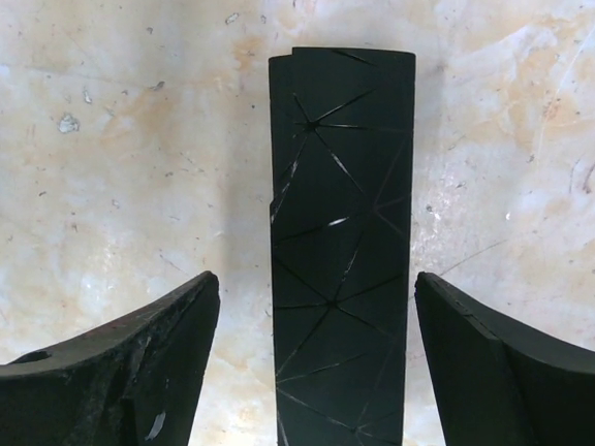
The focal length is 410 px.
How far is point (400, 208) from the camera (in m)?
0.14
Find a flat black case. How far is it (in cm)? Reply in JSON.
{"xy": [341, 253], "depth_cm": 13.9}
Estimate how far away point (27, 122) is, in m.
0.17
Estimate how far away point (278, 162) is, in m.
0.14
